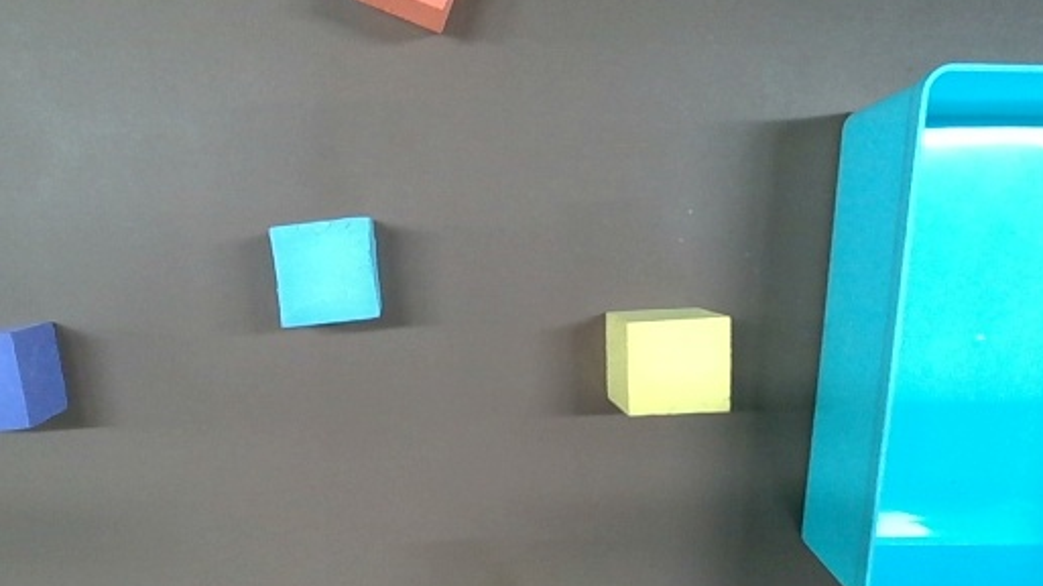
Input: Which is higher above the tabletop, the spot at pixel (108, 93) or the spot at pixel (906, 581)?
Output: The spot at pixel (906, 581).
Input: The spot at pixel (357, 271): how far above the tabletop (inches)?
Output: 2.4 inches.
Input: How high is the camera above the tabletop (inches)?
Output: 21.2 inches.
